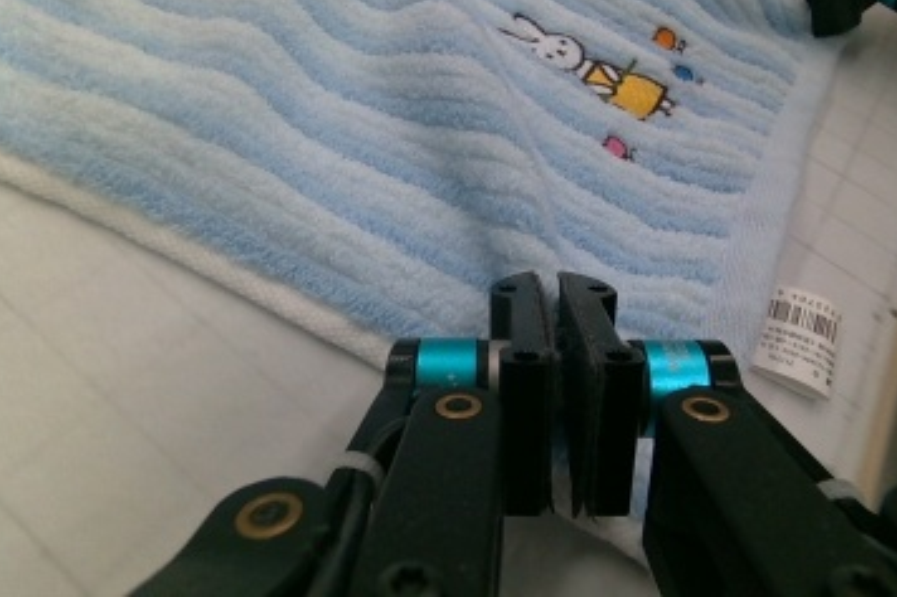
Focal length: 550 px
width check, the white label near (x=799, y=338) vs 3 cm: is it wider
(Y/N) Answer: N
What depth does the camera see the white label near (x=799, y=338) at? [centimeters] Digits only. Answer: 13.7
